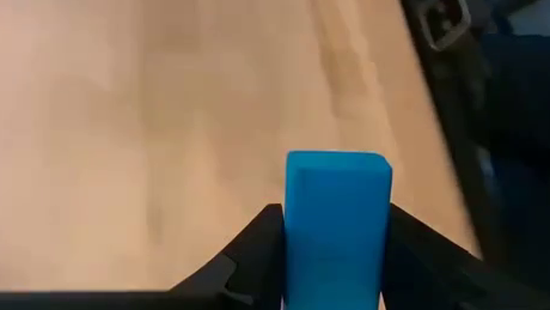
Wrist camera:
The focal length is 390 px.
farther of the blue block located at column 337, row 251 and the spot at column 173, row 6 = The spot at column 173, row 6
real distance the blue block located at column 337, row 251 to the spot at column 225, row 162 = 7 inches
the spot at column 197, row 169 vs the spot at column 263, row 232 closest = The spot at column 263, row 232
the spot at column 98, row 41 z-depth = 11 inches
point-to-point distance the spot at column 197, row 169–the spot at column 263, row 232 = 7 inches
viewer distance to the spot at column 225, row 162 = 10 inches
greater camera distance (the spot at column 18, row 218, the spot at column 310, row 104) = The spot at column 310, row 104
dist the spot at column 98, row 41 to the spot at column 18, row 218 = 5 inches
